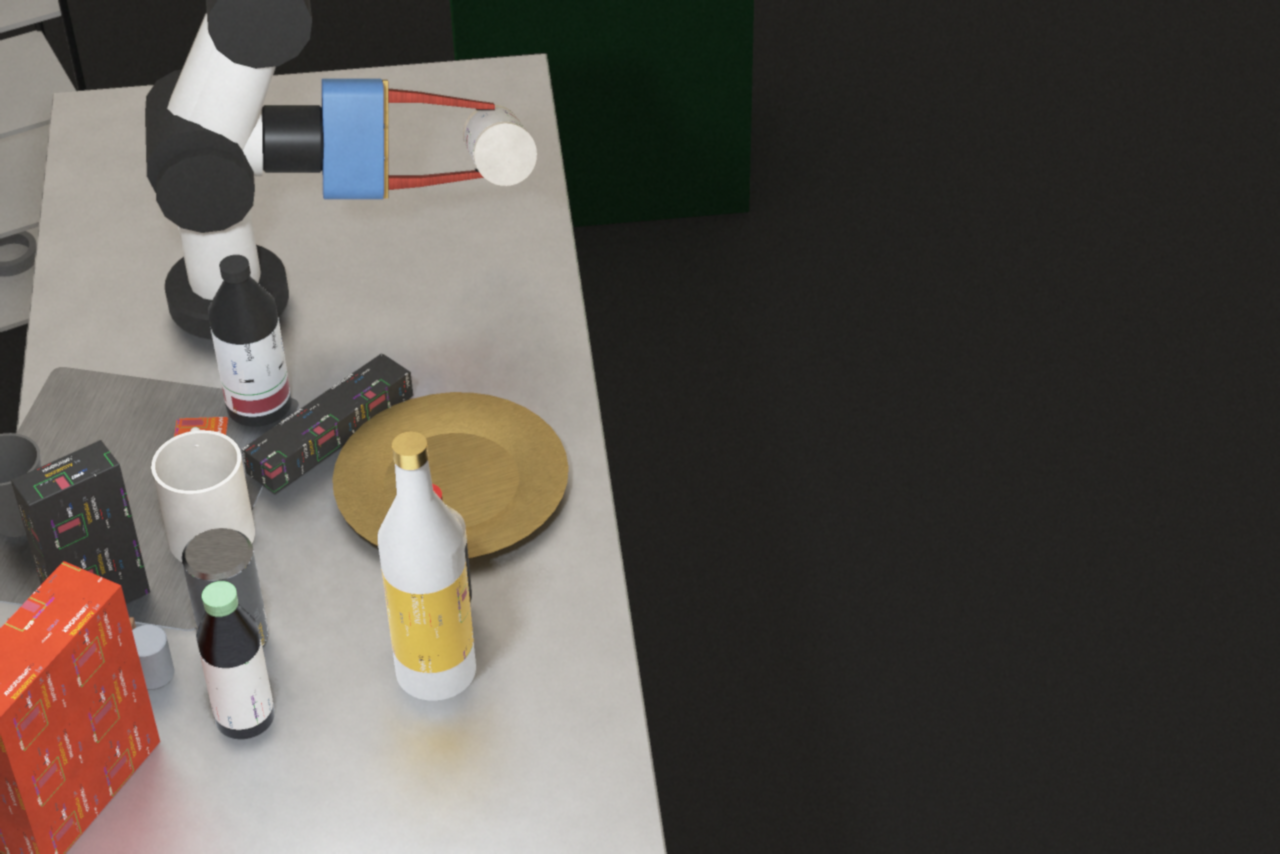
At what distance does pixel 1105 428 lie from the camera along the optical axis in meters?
3.68

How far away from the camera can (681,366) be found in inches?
149.34

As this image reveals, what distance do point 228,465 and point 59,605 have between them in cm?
35.8

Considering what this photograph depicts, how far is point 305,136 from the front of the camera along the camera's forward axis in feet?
8.04

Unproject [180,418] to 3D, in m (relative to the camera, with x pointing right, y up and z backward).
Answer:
(-0.485, 0.009, -2.471)

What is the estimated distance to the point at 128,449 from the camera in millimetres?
2440

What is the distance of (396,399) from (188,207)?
294 mm

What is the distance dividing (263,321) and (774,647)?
4.007 ft

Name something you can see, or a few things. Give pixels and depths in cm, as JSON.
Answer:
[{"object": "box", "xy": [82, 519], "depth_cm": 218.4}]

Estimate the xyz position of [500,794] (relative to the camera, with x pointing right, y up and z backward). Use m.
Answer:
(-0.126, -0.332, -2.117)

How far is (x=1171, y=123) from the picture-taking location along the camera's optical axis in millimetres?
4237

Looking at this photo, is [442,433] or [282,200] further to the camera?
[282,200]

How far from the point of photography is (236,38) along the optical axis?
7.577 ft

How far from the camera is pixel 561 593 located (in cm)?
229.0

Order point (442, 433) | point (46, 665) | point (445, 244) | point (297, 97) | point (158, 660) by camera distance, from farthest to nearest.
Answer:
point (297, 97), point (445, 244), point (442, 433), point (158, 660), point (46, 665)

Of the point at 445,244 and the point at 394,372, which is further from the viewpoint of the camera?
the point at 445,244

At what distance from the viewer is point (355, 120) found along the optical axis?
8.075 ft

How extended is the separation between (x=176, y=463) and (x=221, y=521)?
0.275 feet
